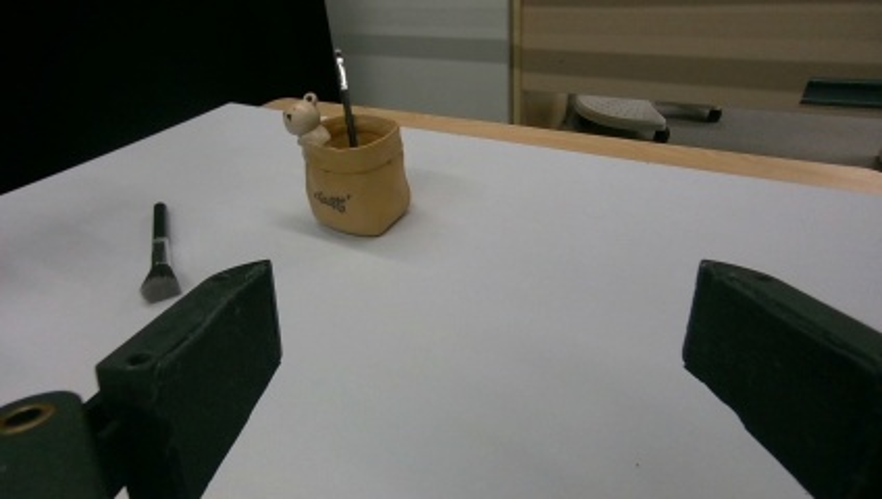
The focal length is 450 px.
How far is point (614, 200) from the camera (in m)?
0.373
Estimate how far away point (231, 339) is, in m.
0.074
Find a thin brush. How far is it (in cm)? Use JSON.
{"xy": [161, 285], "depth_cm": 31.6}
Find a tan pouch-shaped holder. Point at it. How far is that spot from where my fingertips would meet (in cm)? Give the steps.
Where the fingertips would meet: pixel (476, 275), depth ≈ 11.2 cm
Tan pouch-shaped holder: pixel (356, 181), depth ≈ 33.2 cm
Forward = object depth − fingertip depth = 33.2 − 11.2 = 22.0 cm
Right of the fingertips ≈ -7.0 cm
Down from the fingertips ≈ -5.6 cm
Straight-line distance = √(forward² + right² + down²) = √(22.0² + (-7.0)² + (-5.6)²) = 23.8 cm
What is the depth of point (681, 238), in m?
0.324
